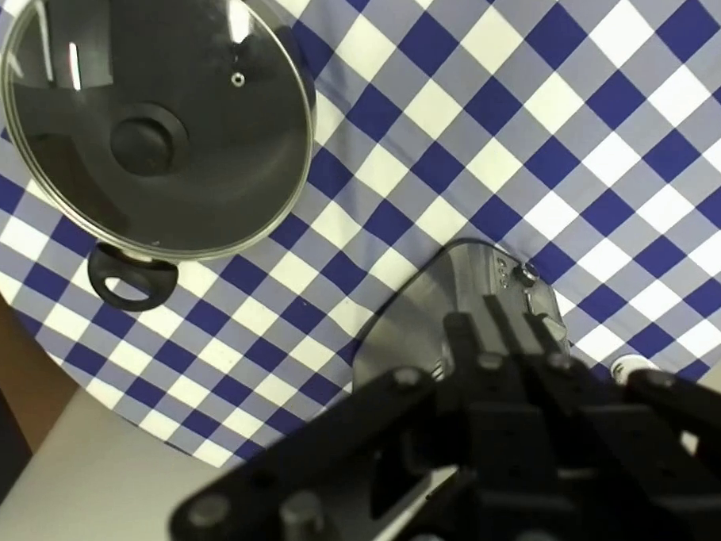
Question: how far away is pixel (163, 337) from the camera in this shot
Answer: About 72.9 centimetres from the camera.

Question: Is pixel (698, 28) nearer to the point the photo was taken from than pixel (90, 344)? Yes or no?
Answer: Yes.

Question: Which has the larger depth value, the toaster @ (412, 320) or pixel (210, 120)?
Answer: That's the toaster @ (412, 320).

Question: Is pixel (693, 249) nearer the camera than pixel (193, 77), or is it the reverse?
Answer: Pixel (193, 77) is closer to the camera.

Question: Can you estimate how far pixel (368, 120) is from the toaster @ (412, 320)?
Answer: roughly 21.9 centimetres

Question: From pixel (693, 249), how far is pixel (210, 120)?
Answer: Best guess: 51.0 centimetres.

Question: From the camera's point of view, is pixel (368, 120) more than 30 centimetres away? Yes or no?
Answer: Yes.

